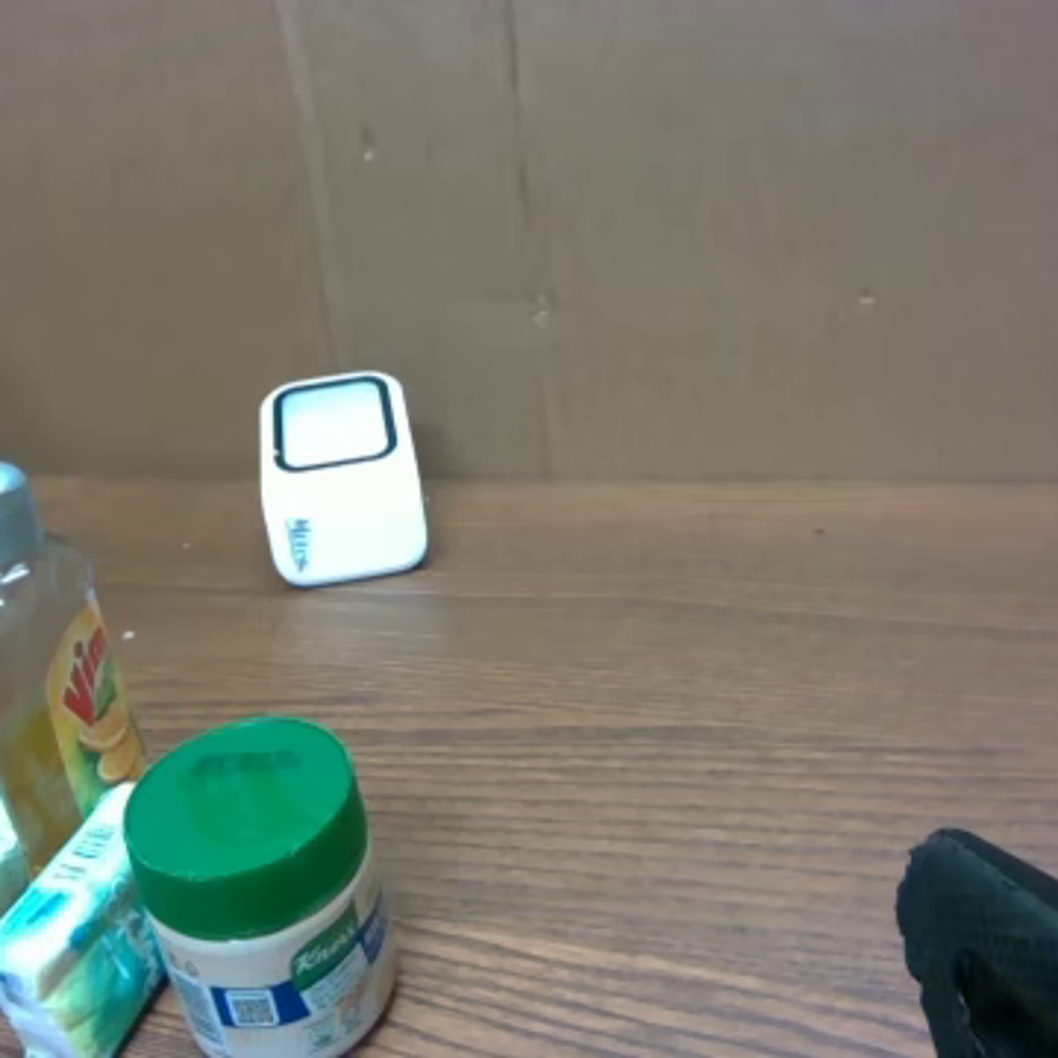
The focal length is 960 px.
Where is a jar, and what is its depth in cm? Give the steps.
Position in the image: (245, 812)
Opposite edges: (150, 921), (371, 869)
Apparent span = √((371 − 150)² + (921 − 869)²) = 227 px
Real span ≈ 6.1 cm
Depth = focal length × real span ÷ apparent span = 960 × 6.1 ÷ 227 = 25.8 cm
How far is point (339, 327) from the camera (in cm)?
65.9
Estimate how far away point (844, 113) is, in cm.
50.9
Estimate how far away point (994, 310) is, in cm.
52.7
